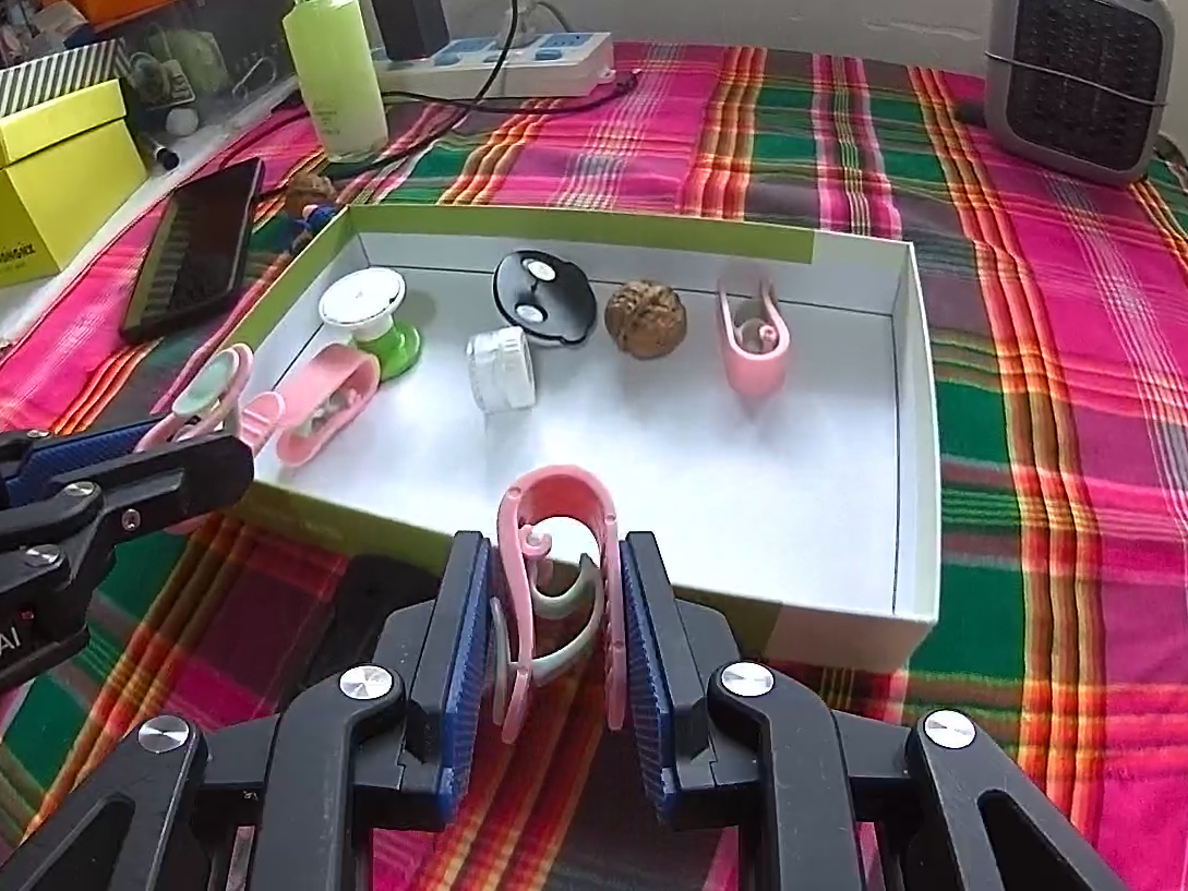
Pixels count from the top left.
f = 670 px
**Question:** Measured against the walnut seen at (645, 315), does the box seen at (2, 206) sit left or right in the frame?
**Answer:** Left

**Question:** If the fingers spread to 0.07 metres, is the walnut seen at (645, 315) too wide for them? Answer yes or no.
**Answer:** No

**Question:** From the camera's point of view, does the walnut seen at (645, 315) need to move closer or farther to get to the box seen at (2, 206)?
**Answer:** Farther

